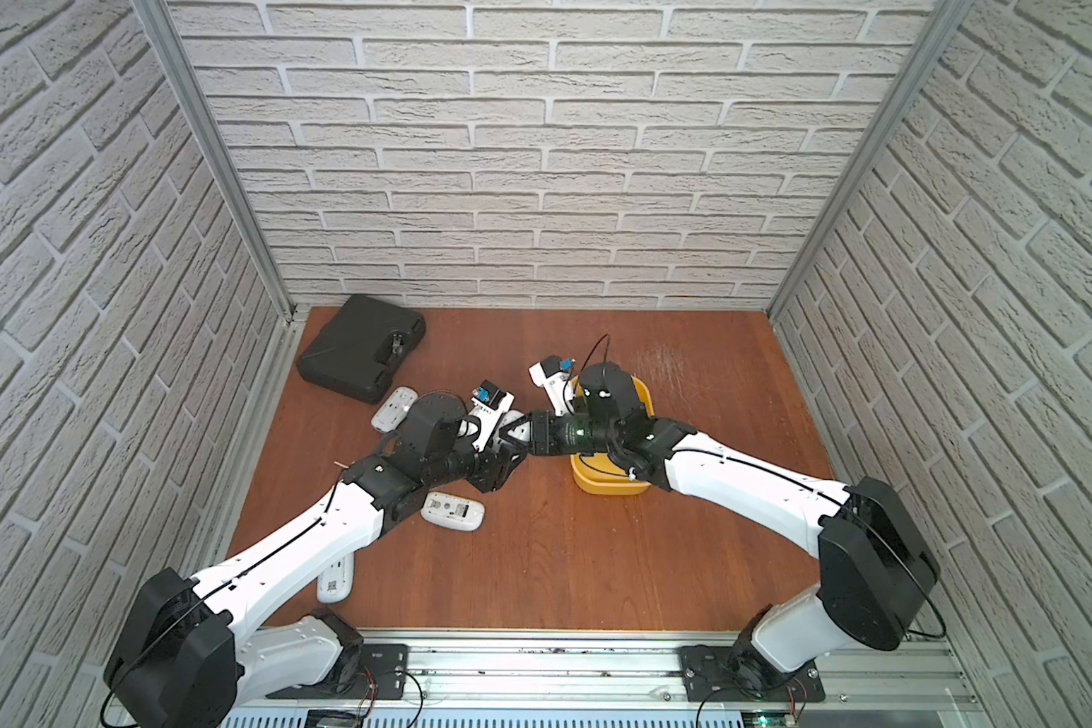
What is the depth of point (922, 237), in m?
0.83
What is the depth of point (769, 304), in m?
1.25
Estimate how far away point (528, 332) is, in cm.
118.6
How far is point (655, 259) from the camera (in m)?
1.16
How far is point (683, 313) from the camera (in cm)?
124.3
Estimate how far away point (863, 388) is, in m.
0.96
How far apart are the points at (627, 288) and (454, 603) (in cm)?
78.6
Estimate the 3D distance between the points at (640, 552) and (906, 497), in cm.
45.3
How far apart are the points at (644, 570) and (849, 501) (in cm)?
44.8
